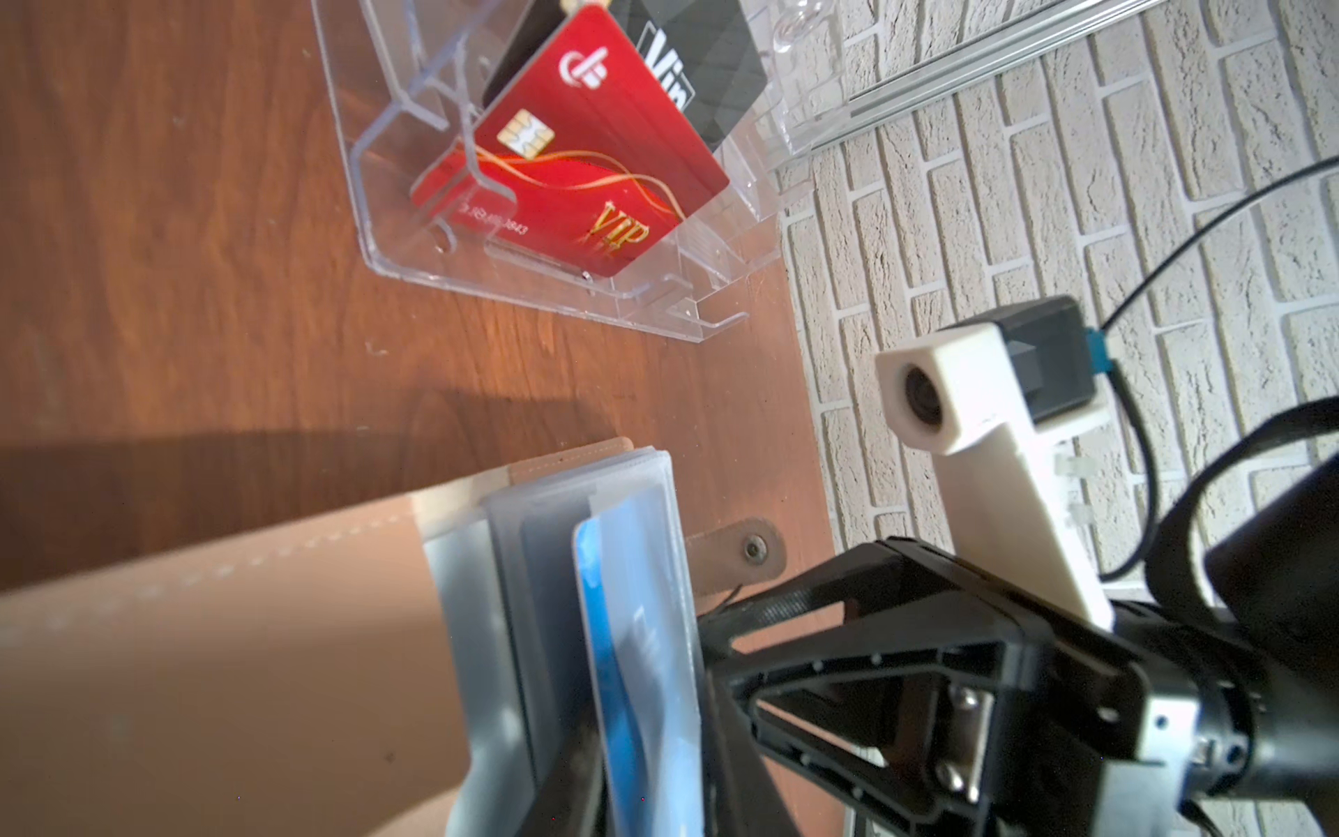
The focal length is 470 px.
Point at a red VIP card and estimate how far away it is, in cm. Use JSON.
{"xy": [583, 137], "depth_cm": 10.7}
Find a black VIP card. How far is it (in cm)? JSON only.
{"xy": [690, 36], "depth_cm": 11.0}
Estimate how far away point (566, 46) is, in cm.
8.7
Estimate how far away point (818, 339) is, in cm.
68.8
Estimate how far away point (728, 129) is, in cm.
14.2
